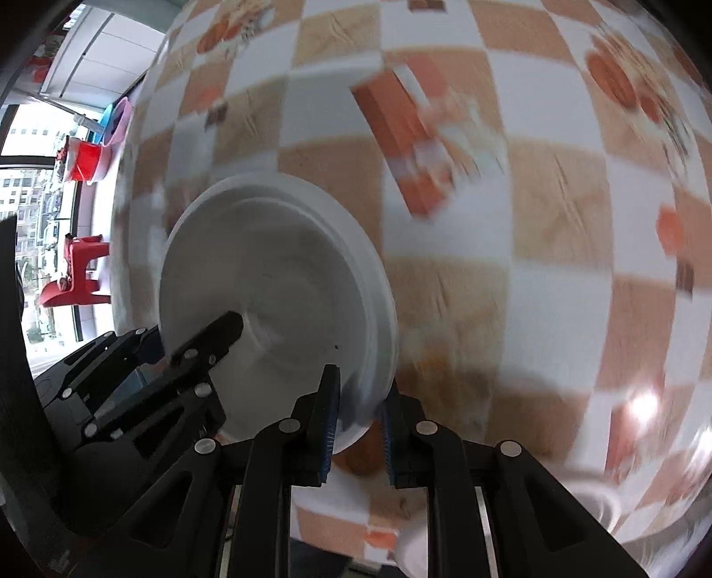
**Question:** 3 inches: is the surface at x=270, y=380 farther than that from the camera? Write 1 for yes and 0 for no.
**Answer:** 1

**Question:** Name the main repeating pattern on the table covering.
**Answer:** Checkered squares

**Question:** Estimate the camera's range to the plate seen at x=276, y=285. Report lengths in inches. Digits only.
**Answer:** 6.5

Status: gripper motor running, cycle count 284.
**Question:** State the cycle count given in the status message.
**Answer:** The cycle count is 284.

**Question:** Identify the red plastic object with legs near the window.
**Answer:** A small plastic stool or chair

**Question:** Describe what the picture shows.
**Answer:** A black robotic gripper holds a white dish above a table covered with a patterned cloth, with a window and some colorful plastic items in the background.

